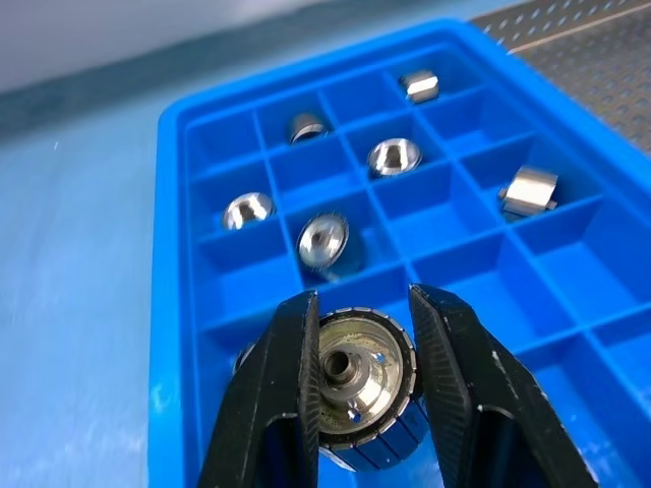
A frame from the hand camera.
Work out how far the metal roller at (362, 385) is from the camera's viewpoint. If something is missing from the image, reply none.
roughly 9.4cm

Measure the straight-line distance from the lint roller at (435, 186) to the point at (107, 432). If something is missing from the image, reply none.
none

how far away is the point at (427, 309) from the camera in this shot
roughly 8.6cm

